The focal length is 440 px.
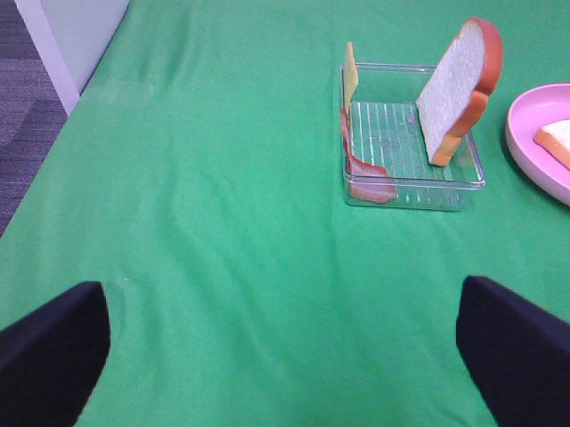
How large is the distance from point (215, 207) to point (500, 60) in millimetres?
311

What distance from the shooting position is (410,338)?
0.372 m

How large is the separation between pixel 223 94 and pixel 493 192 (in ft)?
1.134

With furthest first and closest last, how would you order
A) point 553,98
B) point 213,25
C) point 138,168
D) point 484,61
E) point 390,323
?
point 213,25, point 553,98, point 138,168, point 484,61, point 390,323

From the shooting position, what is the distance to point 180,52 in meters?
0.637

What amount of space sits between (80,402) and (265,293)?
0.295m

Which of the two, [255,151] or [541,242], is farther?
[255,151]

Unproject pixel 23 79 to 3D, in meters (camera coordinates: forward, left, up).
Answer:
(1.860, 1.089, 0.481)

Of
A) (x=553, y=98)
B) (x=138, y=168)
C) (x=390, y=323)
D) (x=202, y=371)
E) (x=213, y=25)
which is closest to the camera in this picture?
(x=202, y=371)

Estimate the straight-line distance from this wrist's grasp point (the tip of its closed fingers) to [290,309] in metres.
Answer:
0.274

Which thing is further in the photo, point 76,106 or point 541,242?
point 76,106

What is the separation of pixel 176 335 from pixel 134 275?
0.074 meters

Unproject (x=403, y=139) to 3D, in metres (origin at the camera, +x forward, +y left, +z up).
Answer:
(0.528, -0.143, 0.066)

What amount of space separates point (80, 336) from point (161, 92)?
514 millimetres

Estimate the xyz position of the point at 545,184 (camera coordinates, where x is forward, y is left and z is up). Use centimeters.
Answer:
(45.9, -27.1, 1.0)

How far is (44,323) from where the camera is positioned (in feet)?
0.303

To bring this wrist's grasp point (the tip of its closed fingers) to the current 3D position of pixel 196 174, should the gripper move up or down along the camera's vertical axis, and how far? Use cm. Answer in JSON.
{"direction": "up", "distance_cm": 5.3}

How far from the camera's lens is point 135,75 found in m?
0.601

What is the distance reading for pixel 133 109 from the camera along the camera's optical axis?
55.5cm

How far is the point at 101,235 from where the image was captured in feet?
1.418

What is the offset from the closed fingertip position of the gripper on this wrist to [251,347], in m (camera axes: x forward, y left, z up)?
(0.243, 0.026, -0.095)

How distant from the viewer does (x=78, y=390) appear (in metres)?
0.104

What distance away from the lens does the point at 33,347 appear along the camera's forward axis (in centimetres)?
8.6

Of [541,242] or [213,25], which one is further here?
[213,25]

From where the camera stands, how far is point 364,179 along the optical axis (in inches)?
17.50

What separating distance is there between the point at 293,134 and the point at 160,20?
0.331m

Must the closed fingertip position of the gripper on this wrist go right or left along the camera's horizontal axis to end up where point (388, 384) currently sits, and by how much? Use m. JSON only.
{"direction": "right", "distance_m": 0.083}
